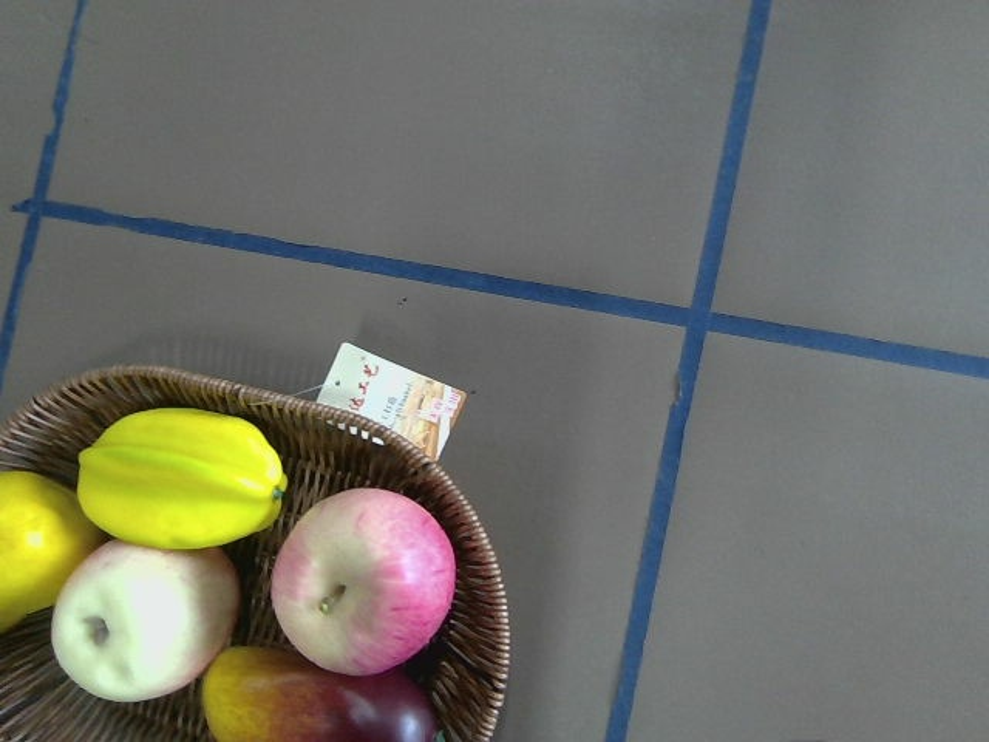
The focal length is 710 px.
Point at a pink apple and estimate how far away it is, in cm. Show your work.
Pixel: (365, 571)
Edges: (311, 660), (414, 505)
Size in pixels = √((414 - 311)² + (660 - 505)²) = 186 px
Real size ≈ 8.0 cm
Distance = focal length × real size / size in pixels = 710 × 8.0 / 186 = 30.5 cm
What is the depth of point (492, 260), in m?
0.39
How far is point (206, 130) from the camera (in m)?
0.42
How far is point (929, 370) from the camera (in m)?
0.35
